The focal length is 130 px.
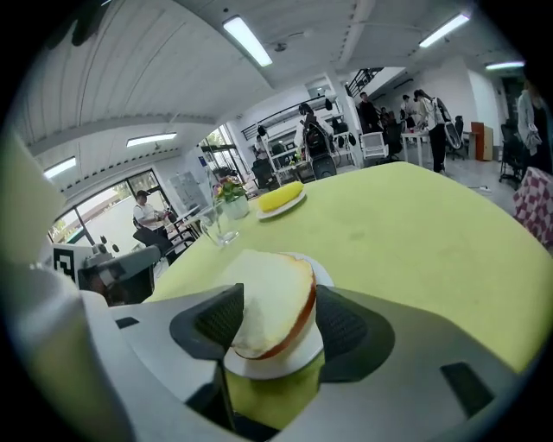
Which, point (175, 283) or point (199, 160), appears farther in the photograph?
point (199, 160)

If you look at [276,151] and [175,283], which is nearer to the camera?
[175,283]

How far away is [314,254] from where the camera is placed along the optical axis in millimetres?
198

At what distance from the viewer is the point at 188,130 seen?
2764 millimetres

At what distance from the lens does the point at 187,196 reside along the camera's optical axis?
3.693 m

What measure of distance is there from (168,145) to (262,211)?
474.4 cm

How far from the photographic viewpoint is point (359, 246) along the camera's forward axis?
6.86 inches

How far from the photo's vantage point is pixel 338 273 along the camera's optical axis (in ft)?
0.502

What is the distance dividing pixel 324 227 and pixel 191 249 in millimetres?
418

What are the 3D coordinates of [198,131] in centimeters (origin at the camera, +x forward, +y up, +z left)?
(307.2, 270.5, 242.7)

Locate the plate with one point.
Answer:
(285, 364)

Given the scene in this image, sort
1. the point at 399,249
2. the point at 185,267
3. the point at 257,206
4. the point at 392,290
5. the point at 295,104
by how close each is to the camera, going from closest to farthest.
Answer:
the point at 392,290 < the point at 399,249 < the point at 185,267 < the point at 257,206 < the point at 295,104

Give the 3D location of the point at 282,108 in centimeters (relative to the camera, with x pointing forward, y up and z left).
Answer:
(586.1, 627.7, -18.8)

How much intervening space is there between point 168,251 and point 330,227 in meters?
1.420

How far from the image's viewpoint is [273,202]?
37.2 cm

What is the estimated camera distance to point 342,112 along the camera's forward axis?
2222 mm

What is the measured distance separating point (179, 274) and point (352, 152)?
3692 mm

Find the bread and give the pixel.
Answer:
(267,288)

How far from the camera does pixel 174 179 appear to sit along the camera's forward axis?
10.705 ft
